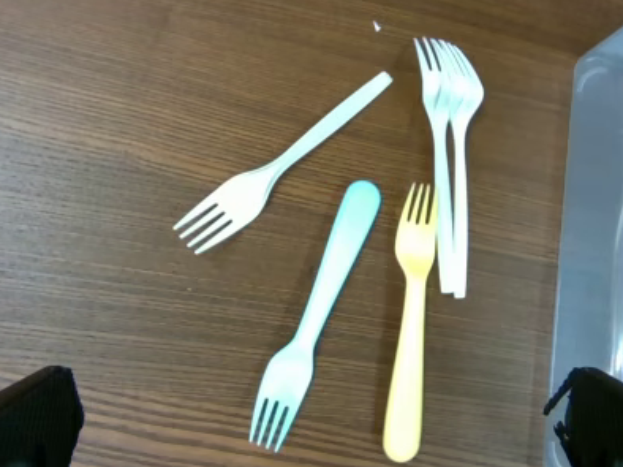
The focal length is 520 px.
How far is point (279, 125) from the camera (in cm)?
31.1
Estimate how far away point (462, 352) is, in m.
0.312
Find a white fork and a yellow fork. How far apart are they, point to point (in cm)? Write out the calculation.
White fork: at (223, 214), depth: about 29.4 cm
Yellow fork: at (416, 225), depth: about 31.4 cm
Gap across the image: about 11.4 cm
Depth gap = 31.4 - 29.4 = 2.0 cm
Straight-line distance = sqrt(gap across the image^2 + depth gap^2) = sqrt(11.4^2 + 2.0^2) = 11.6 cm
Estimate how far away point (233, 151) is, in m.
0.302
